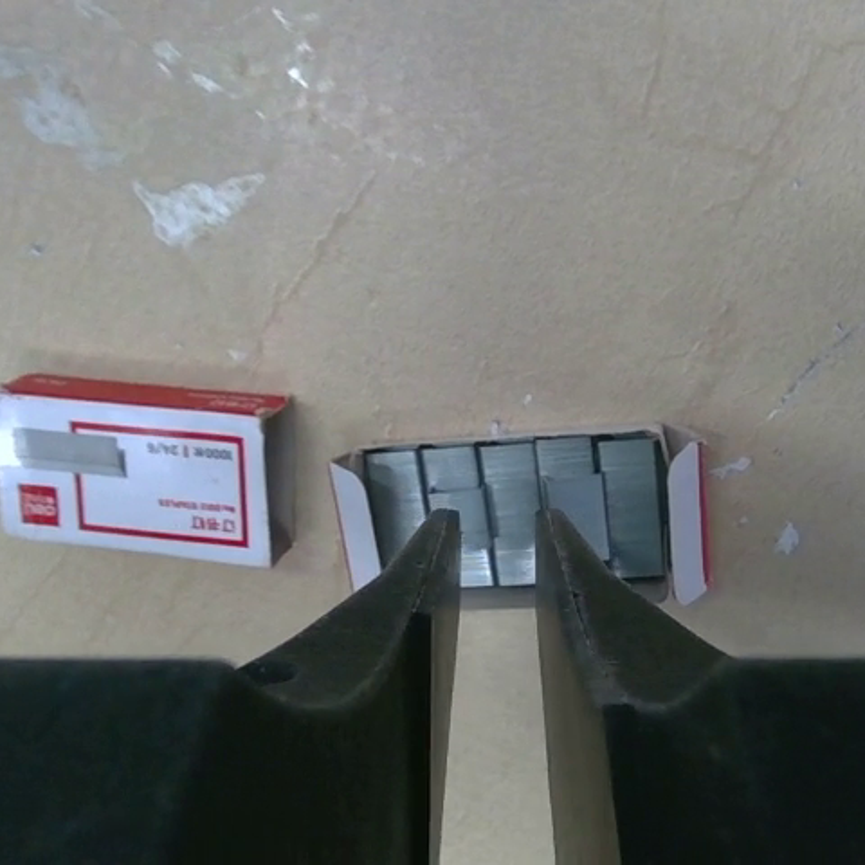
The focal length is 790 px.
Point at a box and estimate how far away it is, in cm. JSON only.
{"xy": [143, 467], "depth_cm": 18.0}
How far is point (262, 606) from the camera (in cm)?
20.4
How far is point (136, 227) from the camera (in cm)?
18.0
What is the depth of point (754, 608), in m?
0.19
